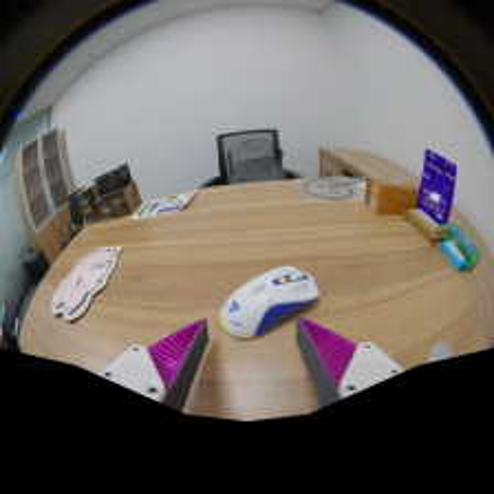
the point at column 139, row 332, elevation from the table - 0.0 cm
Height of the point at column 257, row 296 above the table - 3.2 cm
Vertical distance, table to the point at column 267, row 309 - 2.6 cm
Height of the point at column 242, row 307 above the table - 2.8 cm
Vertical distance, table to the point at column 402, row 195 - 5.0 cm
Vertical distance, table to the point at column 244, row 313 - 2.5 cm
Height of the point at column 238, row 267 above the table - 0.0 cm
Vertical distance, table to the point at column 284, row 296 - 3.0 cm
